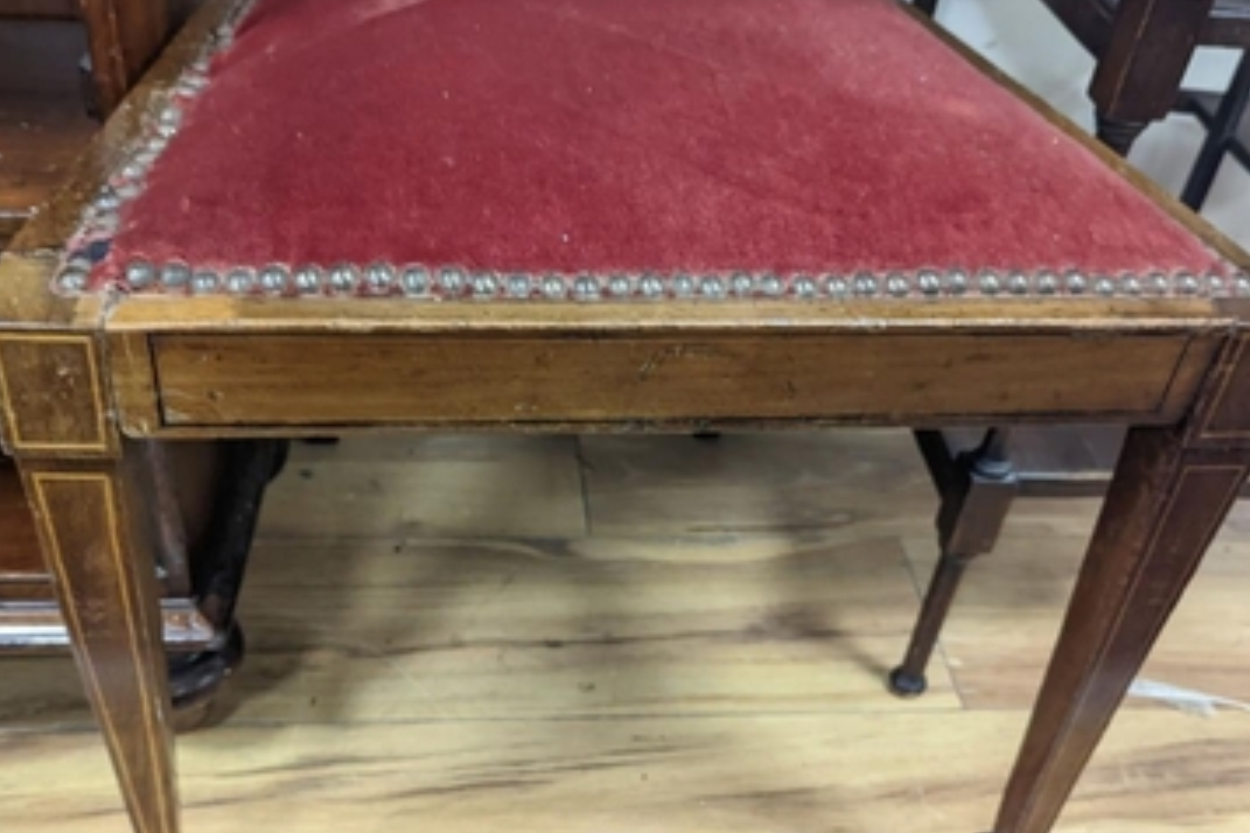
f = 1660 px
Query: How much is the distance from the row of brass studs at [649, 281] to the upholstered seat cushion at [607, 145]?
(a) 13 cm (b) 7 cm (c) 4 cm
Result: b
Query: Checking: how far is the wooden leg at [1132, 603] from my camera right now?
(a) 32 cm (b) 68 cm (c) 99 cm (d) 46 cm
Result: b
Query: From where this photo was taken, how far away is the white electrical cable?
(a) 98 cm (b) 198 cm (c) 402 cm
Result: a
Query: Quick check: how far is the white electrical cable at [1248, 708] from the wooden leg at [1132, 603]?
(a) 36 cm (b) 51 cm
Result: a
